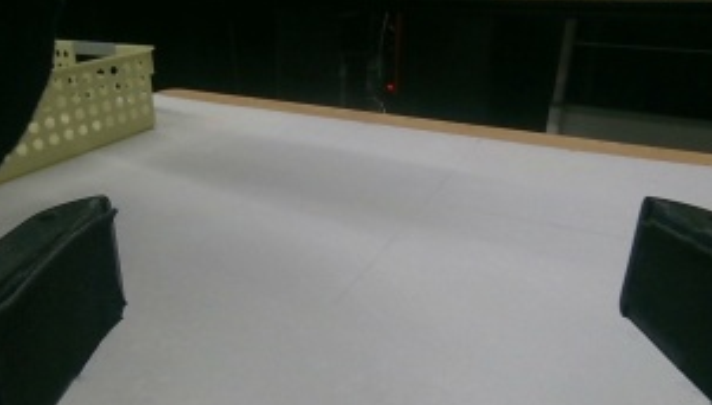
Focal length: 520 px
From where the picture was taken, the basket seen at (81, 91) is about 45.6 cm away.
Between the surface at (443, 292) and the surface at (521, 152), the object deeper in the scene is the surface at (521, 152).
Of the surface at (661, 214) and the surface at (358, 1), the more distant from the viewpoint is the surface at (358, 1).
